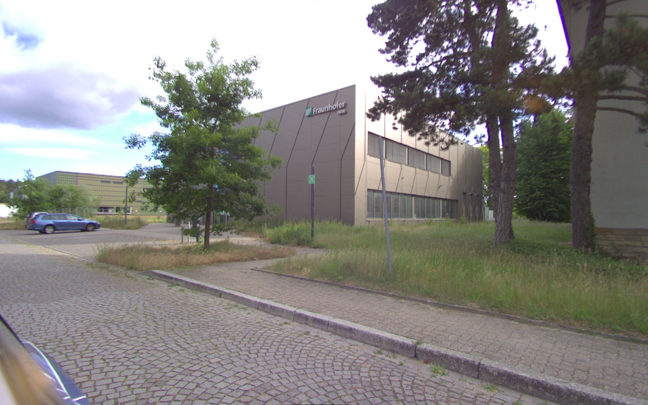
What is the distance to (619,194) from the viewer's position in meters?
13.9

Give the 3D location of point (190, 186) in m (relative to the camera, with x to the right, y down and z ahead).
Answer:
(-4.26, -0.49, 11.15)

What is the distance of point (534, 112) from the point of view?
24.8 feet

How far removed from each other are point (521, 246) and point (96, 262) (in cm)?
1406

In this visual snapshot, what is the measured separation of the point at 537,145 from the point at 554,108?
146 ft

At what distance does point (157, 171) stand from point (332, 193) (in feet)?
48.2

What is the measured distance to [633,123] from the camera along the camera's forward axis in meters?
13.6

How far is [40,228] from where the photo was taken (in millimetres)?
24362

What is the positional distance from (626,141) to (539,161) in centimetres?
3250

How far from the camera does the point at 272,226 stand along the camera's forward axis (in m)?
22.3

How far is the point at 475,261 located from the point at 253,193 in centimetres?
670

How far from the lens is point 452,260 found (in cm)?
822

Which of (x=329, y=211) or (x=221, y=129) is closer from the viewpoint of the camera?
(x=221, y=129)

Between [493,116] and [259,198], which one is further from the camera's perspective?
[259,198]

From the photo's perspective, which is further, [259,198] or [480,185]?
[480,185]

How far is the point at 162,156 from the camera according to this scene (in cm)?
1097

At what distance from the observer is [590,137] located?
11.4 meters

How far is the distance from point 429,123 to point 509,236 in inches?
211

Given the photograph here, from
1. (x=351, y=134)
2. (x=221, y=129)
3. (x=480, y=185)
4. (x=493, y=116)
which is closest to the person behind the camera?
(x=493, y=116)

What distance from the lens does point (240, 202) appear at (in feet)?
38.7

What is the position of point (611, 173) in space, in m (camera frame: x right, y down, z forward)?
(12.20, -1.12, 14.06)

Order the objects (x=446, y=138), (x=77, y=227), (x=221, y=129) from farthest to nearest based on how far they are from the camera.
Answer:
1. (x=77, y=227)
2. (x=221, y=129)
3. (x=446, y=138)

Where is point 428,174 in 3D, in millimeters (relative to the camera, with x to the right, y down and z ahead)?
(10378, -2447, 31843)
